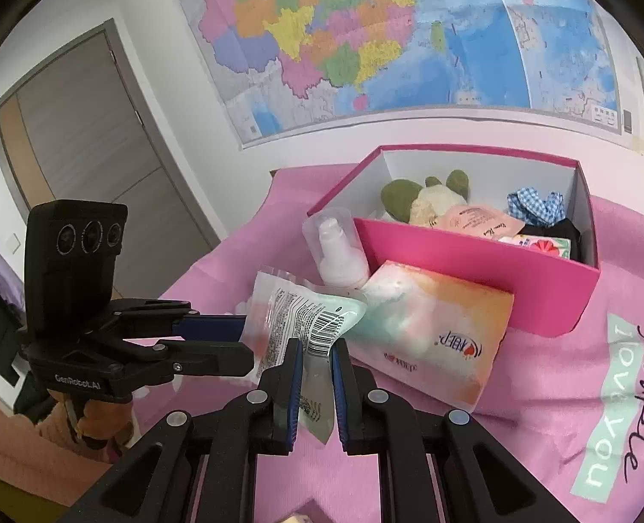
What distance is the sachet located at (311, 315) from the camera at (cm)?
12.7 centimeters
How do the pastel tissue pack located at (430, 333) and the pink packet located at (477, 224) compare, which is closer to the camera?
the pastel tissue pack
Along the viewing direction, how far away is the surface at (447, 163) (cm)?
29.9 centimeters
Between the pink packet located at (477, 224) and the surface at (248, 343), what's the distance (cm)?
21.0 centimeters
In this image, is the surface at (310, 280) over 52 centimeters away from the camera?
no
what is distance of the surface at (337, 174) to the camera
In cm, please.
50.2 centimeters
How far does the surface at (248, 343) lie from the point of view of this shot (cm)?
15.4 centimeters
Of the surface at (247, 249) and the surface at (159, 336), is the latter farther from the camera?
no
